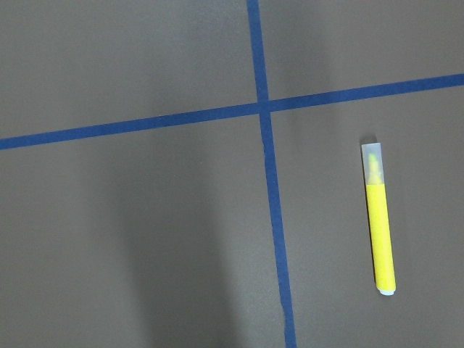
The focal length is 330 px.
Along its longest axis, the yellow pen at (x=380, y=241) measures 13.4 centimetres.
As far as I can tell, the yellow pen at (x=380, y=241) is 29.4 centimetres from the camera.
